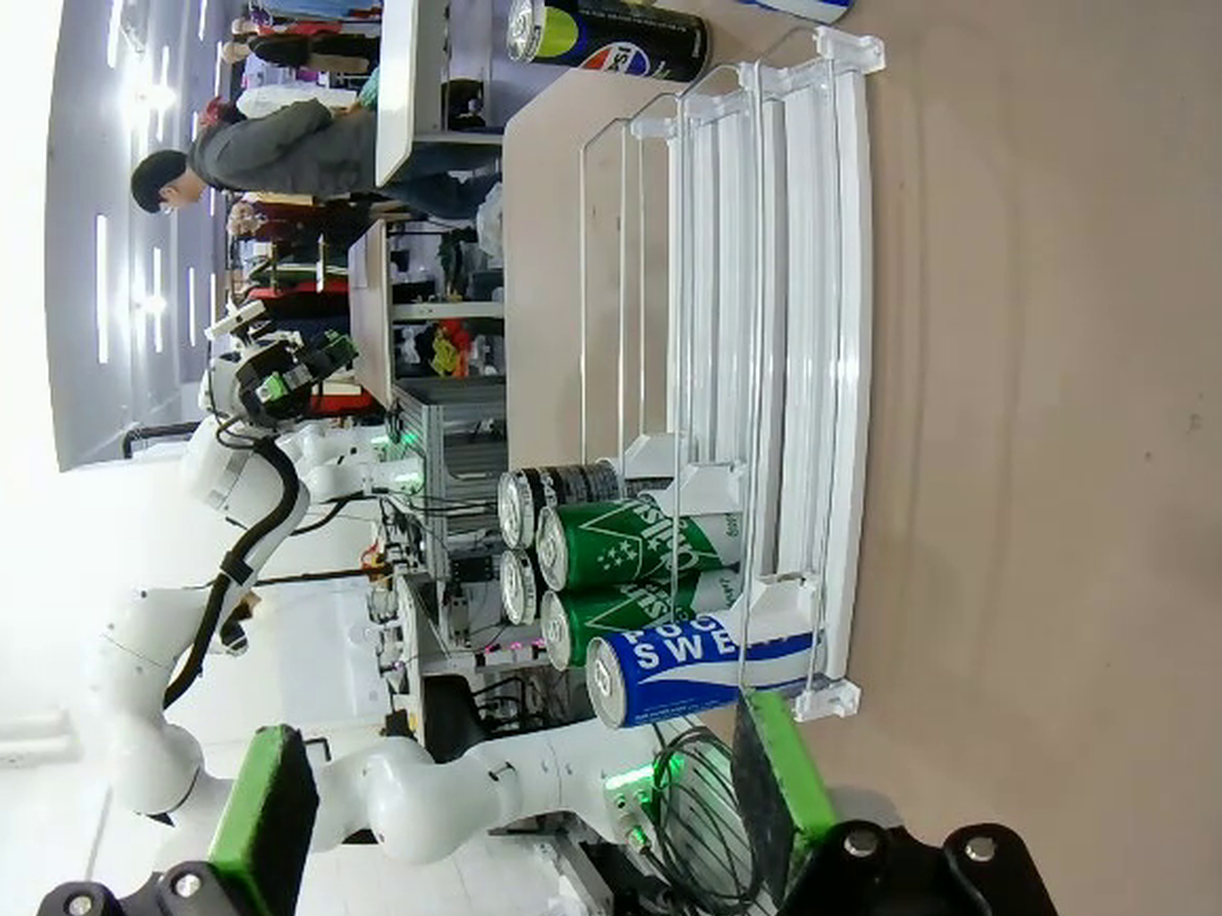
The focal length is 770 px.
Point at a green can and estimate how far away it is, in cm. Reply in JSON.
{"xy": [592, 543], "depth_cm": 45.6}
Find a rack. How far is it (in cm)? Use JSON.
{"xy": [729, 307], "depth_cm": 49.2}
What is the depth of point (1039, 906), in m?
0.082
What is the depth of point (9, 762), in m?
3.673
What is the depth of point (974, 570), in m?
0.328
